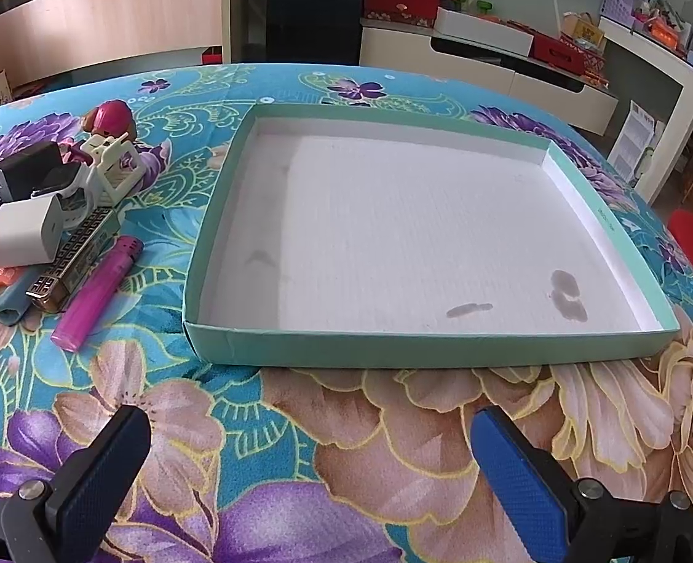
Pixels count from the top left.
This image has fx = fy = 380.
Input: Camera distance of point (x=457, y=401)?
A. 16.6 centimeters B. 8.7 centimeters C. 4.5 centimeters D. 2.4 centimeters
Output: A
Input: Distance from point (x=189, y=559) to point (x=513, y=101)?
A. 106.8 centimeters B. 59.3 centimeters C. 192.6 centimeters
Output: B
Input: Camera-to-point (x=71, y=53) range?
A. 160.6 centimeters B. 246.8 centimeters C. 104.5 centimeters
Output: C
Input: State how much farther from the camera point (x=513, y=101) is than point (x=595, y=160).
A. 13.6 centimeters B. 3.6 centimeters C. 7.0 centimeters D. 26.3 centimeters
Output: C
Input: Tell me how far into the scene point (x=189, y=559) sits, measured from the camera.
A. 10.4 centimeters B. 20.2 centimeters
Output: A
